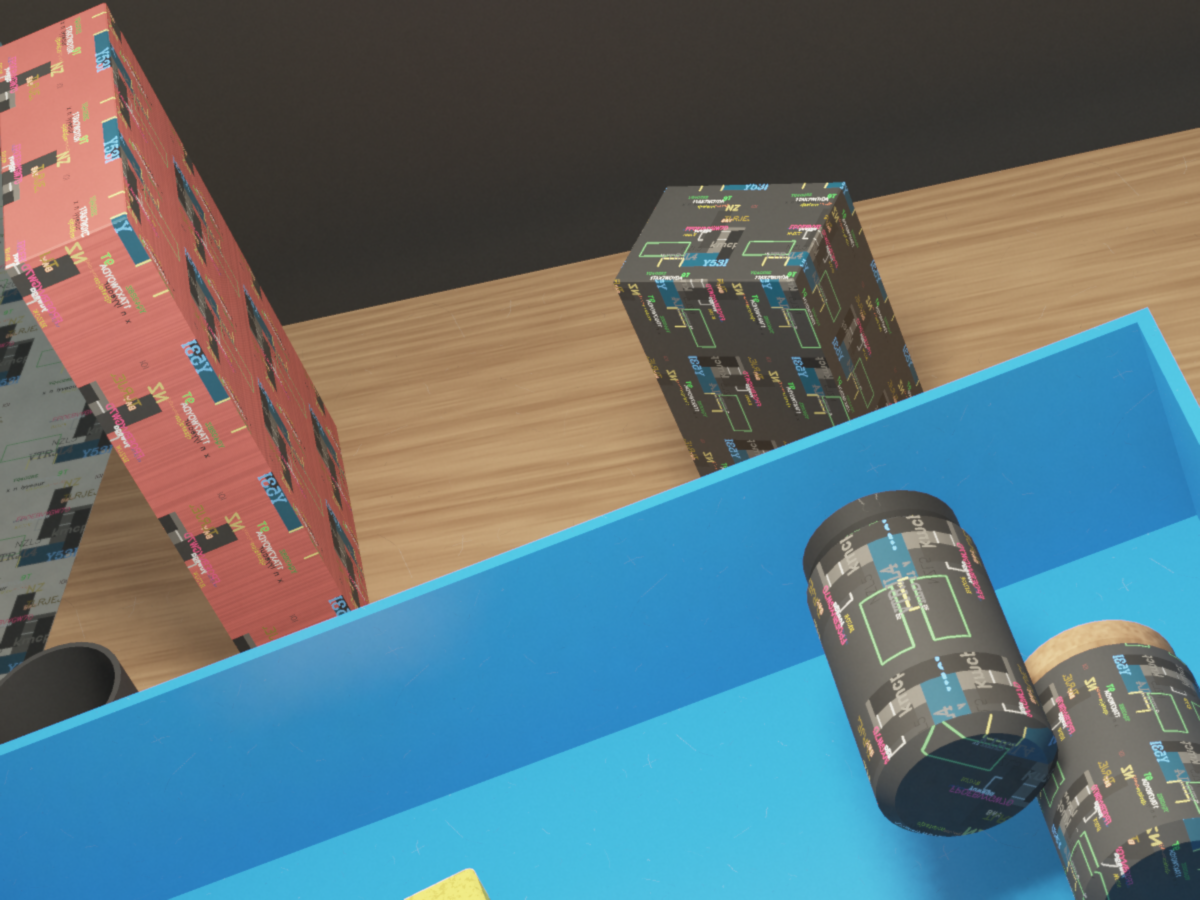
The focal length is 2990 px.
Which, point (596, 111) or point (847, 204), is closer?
point (847, 204)

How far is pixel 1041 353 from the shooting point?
1.280 m

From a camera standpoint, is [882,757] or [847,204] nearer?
[882,757]

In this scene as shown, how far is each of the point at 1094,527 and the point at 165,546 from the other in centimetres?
52.5

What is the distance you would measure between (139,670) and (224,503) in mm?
173

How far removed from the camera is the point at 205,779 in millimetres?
1352

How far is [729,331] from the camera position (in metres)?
1.351

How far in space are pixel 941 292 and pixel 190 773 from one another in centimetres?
46.3

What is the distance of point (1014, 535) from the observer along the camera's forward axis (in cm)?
133.6

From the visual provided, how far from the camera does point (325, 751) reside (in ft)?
4.439

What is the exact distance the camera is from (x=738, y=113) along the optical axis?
5.429 ft

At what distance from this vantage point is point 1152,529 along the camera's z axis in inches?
52.99

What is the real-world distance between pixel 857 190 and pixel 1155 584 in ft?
1.400

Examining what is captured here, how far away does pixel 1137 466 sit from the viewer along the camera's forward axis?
132.2 centimetres

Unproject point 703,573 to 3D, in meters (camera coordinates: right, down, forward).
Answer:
(0.046, 0.055, 1.322)

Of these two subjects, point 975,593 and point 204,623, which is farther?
point 204,623

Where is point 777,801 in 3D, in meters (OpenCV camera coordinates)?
(0.078, 0.154, 1.305)
